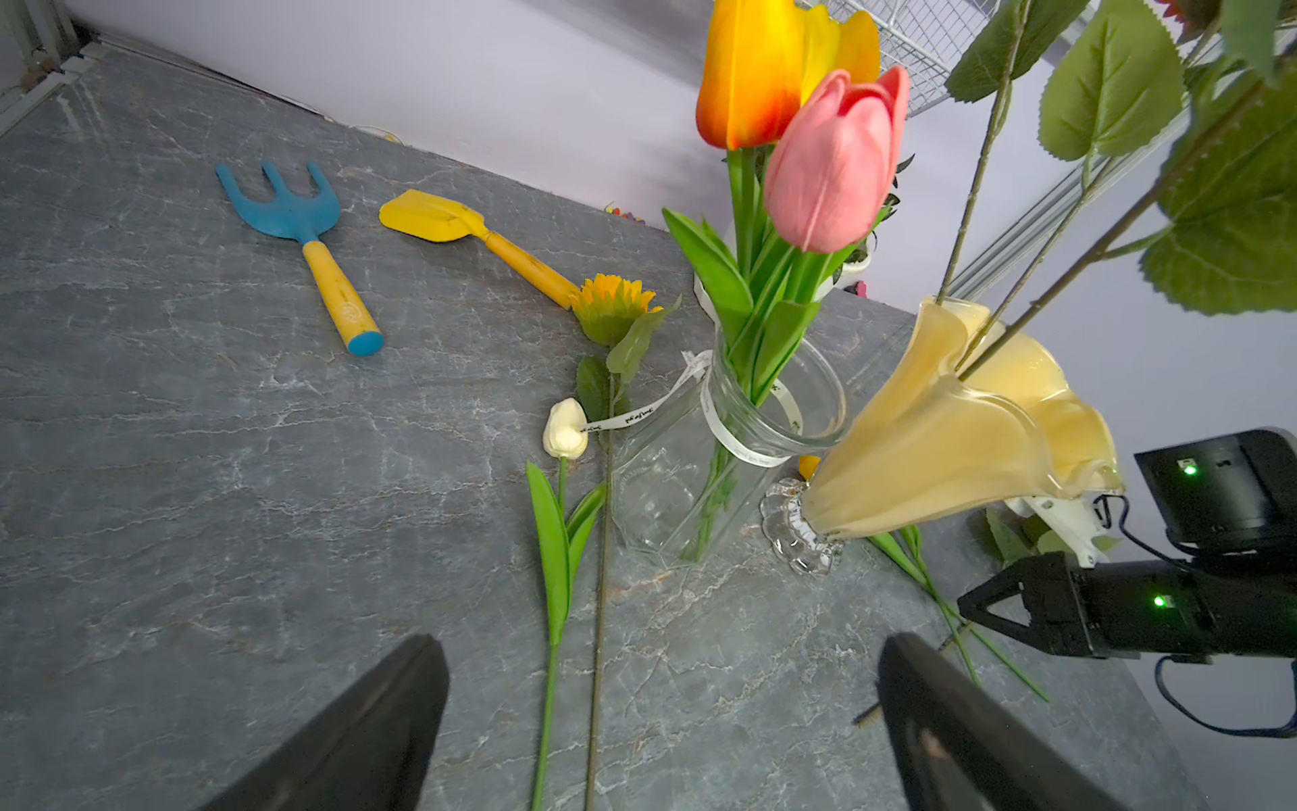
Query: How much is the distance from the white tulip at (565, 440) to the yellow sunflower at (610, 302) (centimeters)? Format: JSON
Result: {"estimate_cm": 13.6}
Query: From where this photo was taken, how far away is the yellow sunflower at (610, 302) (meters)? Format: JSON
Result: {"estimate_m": 0.422}
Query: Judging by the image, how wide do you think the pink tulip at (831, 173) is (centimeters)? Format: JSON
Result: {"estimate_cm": 3.2}
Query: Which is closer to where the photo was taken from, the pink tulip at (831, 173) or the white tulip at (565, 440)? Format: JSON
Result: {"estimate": "pink tulip"}
